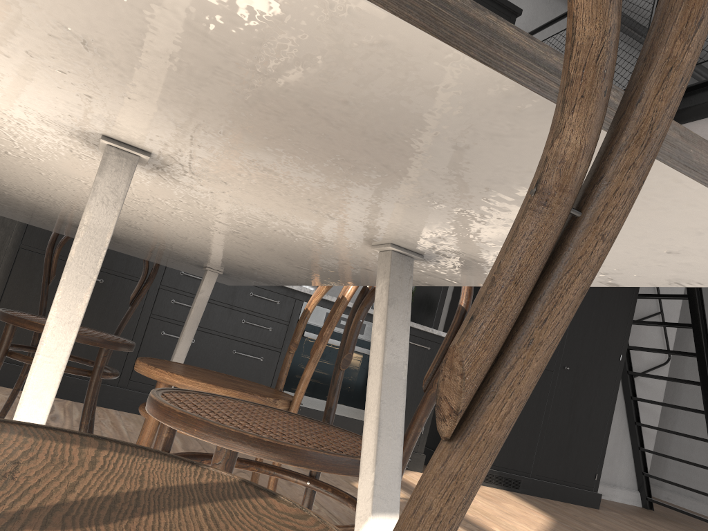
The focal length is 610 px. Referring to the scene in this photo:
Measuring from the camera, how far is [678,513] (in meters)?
6.21

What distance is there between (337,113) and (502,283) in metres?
0.22

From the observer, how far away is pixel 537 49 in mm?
335

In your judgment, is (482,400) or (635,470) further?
(635,470)

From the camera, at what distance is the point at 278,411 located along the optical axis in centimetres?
128

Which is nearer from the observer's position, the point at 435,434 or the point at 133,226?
the point at 133,226

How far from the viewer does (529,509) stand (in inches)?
150

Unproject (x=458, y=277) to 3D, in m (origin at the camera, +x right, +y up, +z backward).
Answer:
(0.16, -0.01, -0.93)

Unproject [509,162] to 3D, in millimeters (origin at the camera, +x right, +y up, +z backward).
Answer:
(111, 78, -437)

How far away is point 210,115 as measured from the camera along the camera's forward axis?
51 centimetres

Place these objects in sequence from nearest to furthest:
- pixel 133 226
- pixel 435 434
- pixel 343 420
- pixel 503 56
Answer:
1. pixel 503 56
2. pixel 133 226
3. pixel 343 420
4. pixel 435 434

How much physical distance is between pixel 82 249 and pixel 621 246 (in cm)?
58

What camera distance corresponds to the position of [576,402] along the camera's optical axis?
4.72 meters

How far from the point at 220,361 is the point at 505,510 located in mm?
1864

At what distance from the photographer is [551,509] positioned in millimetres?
4068

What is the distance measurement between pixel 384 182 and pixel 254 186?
0.69ft

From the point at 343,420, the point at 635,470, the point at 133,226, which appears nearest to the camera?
the point at 133,226

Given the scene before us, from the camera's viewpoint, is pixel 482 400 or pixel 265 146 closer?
pixel 482 400

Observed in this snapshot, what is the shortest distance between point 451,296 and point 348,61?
471cm

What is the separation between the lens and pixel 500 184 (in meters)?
0.49

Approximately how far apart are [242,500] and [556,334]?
1.14 feet

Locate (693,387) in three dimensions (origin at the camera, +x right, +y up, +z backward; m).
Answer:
(4.08, -1.40, -7.37)

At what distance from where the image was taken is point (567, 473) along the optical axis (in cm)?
467
